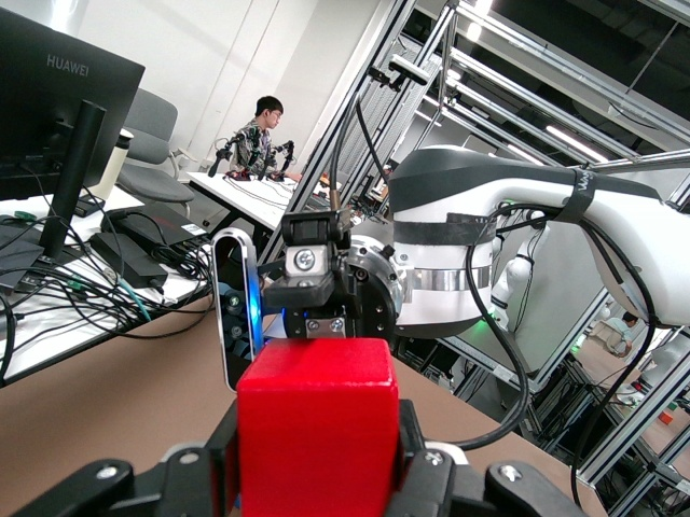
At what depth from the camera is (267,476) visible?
0.130 m

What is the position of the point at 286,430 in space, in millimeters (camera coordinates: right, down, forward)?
(-19, 52, 129)

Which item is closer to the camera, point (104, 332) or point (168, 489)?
point (168, 489)

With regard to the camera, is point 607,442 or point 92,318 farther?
point 607,442

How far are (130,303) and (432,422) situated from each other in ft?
2.578

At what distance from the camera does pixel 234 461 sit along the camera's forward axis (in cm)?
13.6

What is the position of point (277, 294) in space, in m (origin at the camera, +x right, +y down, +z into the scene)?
(-0.027, 0.012, 0.159)

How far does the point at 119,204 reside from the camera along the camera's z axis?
1248mm

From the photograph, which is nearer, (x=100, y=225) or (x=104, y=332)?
(x=104, y=332)

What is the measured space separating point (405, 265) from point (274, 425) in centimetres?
29.8

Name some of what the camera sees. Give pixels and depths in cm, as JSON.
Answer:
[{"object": "block", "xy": [318, 430], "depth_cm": 12.9}]

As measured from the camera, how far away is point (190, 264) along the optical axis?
1.114 meters

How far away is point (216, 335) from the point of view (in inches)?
36.45

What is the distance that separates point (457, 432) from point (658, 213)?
2.881ft

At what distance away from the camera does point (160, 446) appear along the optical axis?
0.603 m

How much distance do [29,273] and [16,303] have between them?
0.087 metres

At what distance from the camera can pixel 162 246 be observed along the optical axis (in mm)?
1051

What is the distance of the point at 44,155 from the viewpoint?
813 mm
